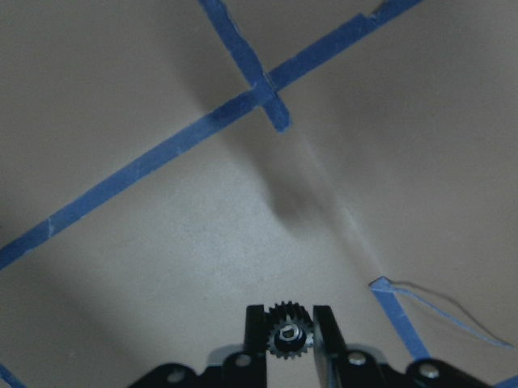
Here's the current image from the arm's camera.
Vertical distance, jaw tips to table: 6 cm
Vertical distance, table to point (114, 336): 0 cm
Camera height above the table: 19 cm
